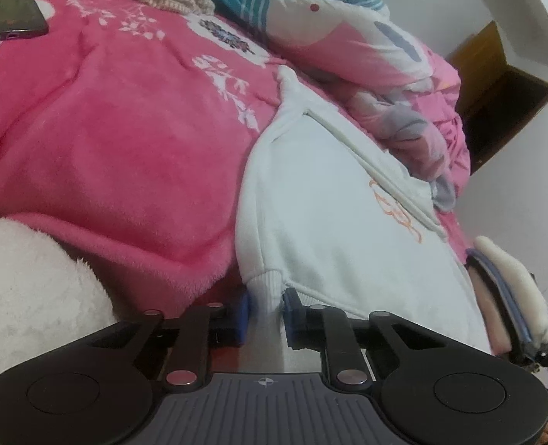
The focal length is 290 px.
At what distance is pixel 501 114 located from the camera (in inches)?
73.03

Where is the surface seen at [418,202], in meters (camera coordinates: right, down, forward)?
(0.286, -0.040, 0.522)

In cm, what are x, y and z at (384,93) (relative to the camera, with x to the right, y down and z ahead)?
(30.9, -35.7, 70.8)

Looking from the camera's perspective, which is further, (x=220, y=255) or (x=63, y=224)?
(x=220, y=255)

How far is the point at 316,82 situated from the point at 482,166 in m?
1.938

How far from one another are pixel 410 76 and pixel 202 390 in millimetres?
859

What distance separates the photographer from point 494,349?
40.6cm

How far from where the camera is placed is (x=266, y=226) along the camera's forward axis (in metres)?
0.172

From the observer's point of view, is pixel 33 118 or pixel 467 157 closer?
pixel 33 118

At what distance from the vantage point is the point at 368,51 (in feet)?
1.942

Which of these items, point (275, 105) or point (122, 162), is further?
point (275, 105)

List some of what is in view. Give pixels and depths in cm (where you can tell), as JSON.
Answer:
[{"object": "white sweatshirt", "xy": [328, 219]}, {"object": "ribbed cuff", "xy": [264, 285], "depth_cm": 13.7}, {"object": "pink fleece blanket", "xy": [112, 146], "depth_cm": 13.3}, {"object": "dark phone", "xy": [7, 11]}, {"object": "rumpled pink patterned quilt", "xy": [401, 88], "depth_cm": 70.0}]

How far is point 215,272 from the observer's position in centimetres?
14.3

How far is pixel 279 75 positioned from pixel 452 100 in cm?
106.8

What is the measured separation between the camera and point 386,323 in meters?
0.089

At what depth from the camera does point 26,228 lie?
0.326 ft

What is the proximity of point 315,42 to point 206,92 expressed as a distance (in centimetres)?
50.0

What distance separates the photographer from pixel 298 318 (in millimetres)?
103
